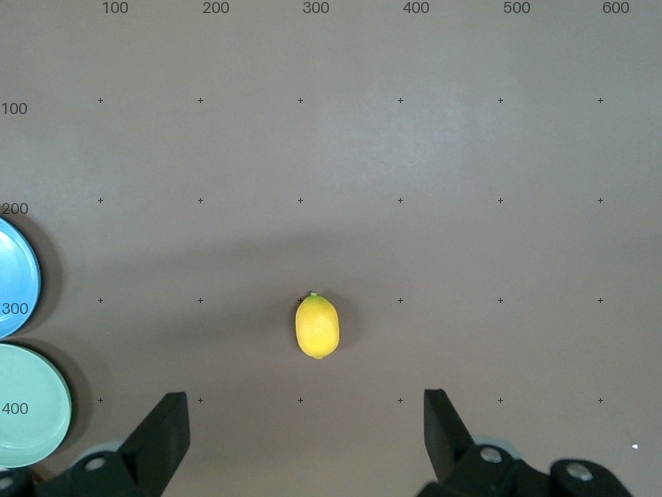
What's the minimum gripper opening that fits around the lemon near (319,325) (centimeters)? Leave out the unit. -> 6.3
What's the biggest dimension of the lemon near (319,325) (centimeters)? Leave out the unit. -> 8.9
